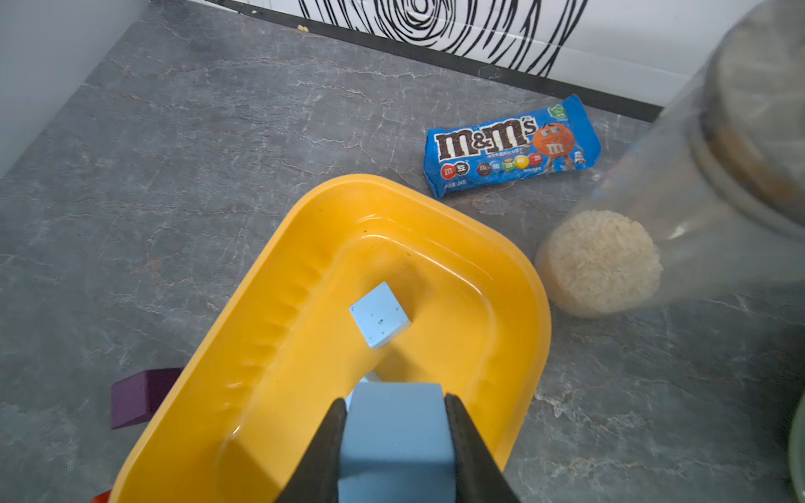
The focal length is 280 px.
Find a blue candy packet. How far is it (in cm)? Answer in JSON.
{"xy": [510, 149], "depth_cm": 22.9}
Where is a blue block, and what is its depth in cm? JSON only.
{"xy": [398, 456], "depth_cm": 7.0}
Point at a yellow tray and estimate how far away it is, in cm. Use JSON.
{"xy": [283, 355], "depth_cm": 21.5}
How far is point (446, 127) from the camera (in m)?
0.258
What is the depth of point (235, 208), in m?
0.269
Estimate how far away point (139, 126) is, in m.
0.322
